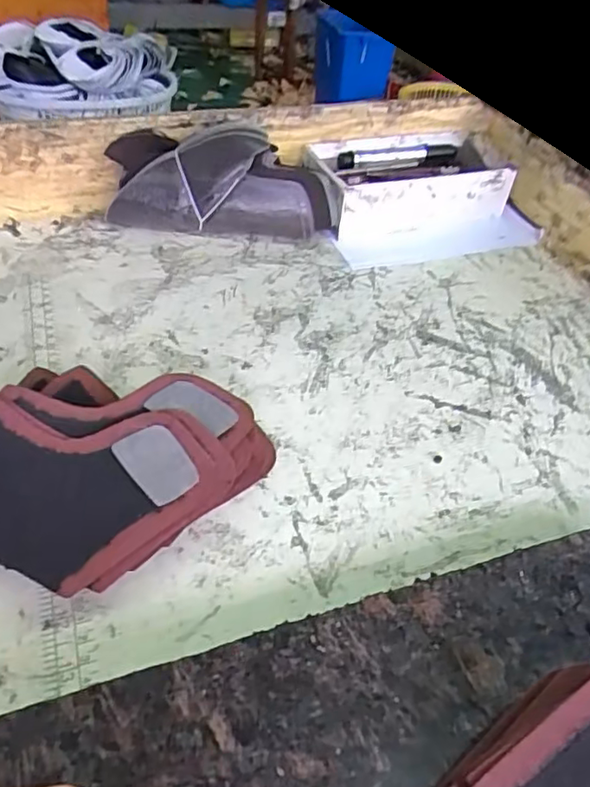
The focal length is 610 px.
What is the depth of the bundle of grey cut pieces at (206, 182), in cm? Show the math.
Opposite edges: (114, 195), (336, 210)
Physical size ≈ 20.1 cm
Size in the image = √((336 - 114)² + (210 - 195)²) = 223 px
Distance = focal length · physical size / size in the image = 610 · 20.1 / 223 = 55.0 cm
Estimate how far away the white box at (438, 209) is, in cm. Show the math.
Opposite edges: (304, 154), (541, 235)
Physical size ≈ 24.5 cm
Size in the image = √((541 - 304)² + (235 - 154)²) = 250 px
Distance = focal length · physical size / size in the image = 610 · 24.5 / 250 = 59.8 cm
